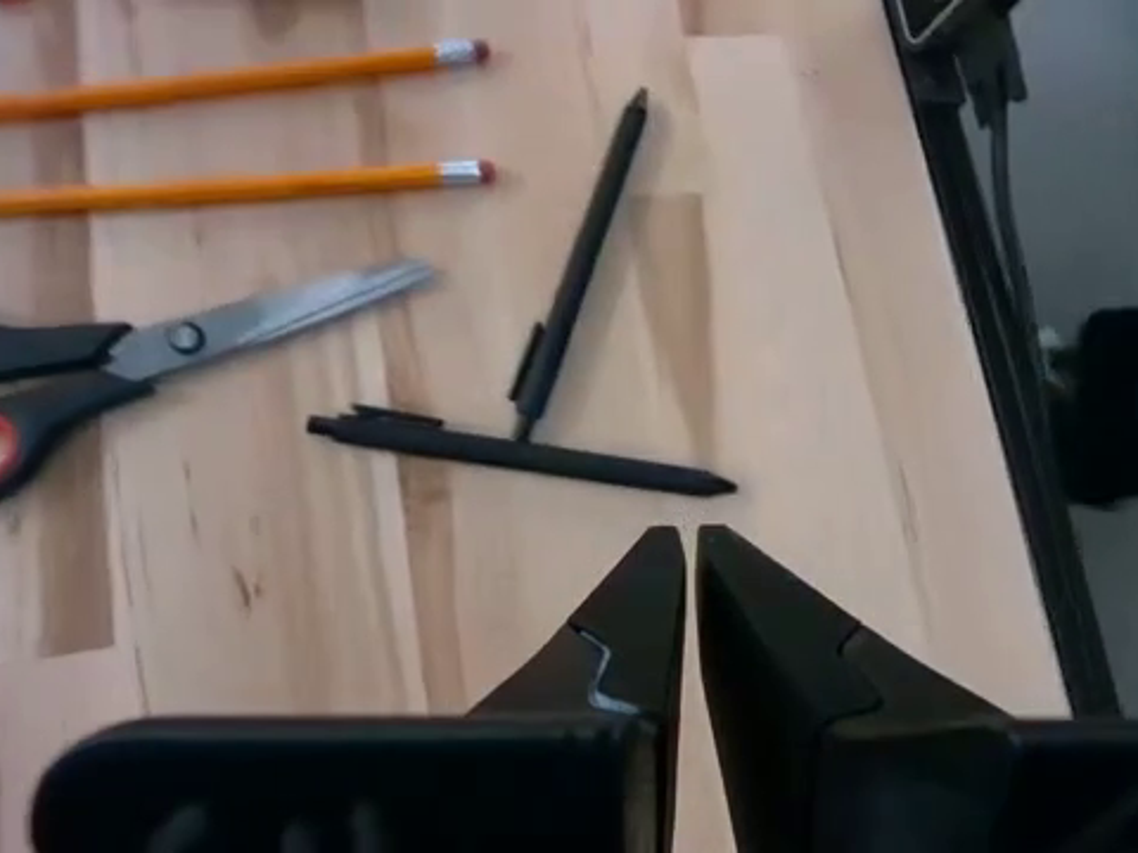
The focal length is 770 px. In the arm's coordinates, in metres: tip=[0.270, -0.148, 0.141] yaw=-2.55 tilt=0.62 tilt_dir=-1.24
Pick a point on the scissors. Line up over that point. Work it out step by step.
Scissors: at (119, 356)
Going straight down, the gripper lands at: (583, 600)
Offset right in the image ≈ -0.148 m
Offset up in the image ≈ 0.073 m
Image right, in the arm's axes = (cos(yaw), sin(yaw)) = (cos(-2.55), sin(-2.55)) = (-0.830, -0.558)
Image up, in the arm's axes = (-sin(yaw), cos(yaw)) = (0.558, -0.830)
Move = offset right * image right + offset up * image up = -0.148 * (-0.830, -0.558) + 0.073 * (0.558, -0.830) = (0.164, 0.022) m
Goal = tip + move = (0.270, -0.148) + (0.164, 0.022) = (0.434, -0.126) m
Length of the move = sqrt(0.164^2 + 0.022^2) = 0.165 m
Lined up before the move (within 0.02 m)? 0.165 >= 0.02, so no
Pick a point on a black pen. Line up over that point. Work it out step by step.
Black pen: at (541, 363)
Going straight down, the gripper lands at: (583, 600)
Offset right in the image ≈ -0.017 m
Offset up in the image ≈ 0.078 m
Image right, in the arm's axes = (cos(yaw), sin(yaw)) = (cos(-2.55), sin(-2.55)) = (-0.830, -0.558)
Image up, in the arm's axes = (-sin(yaw), cos(yaw)) = (0.558, -0.830)
Move = offset right * image right + offset up * image up = -0.017 * (-0.830, -0.558) + 0.078 * (0.558, -0.830) = (0.058, -0.055) m
Goal = tip + move = (0.270, -0.148) + (0.058, -0.055) = (0.328, -0.203) m
Length of the move = sqrt(0.058^2 + (-0.055)^2) = 0.080 m
Lined up before the move (within 0.02 m)? 0.080 >= 0.02, so no
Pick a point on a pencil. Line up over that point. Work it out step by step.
Pencil: at (463, 50)
Going straight down, the gripper lands at: (583, 600)
Offset right in the image ≈ -0.049 m
Offset up in the image ≈ 0.196 m
Image right, in the arm's axes = (cos(yaw), sin(yaw)) = (cos(-2.55), sin(-2.55)) = (-0.830, -0.558)
Image up, in the arm's axes = (-sin(yaw), cos(yaw)) = (0.558, -0.830)
Move = offset right * image right + offset up * image up = -0.049 * (-0.830, -0.558) + 0.196 * (0.558, -0.830) = (0.150, -0.135) m
Goal = tip + move = (0.270, -0.148) + (0.150, -0.135) = (0.420, -0.283) m
Length of the move = sqrt(0.150^2 + (-0.135)^2) = 0.202 m
Lined up before the move (within 0.02 m)? 0.202 >= 0.02, so no
